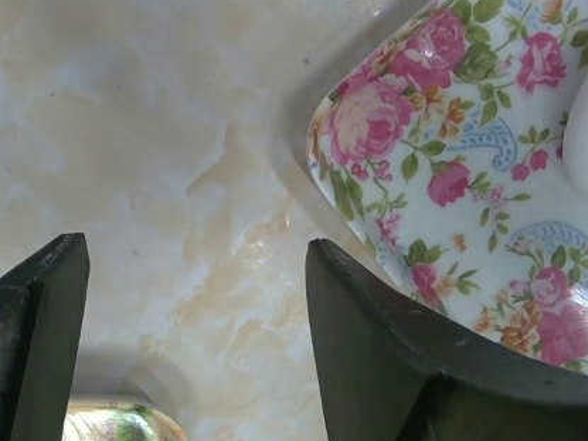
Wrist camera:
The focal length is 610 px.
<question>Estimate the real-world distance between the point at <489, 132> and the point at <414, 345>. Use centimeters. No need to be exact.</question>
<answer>Roughly 15 centimeters.</answer>
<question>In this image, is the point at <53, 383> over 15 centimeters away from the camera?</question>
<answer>Nope</answer>
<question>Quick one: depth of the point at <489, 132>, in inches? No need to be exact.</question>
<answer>Estimated at 9 inches.</answer>
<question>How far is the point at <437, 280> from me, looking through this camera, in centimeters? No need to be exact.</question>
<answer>I'd estimate 23 centimeters.</answer>
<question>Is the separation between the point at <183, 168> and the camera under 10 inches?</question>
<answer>Yep</answer>
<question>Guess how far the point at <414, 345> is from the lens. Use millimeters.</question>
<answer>Approximately 88 millimeters.</answer>
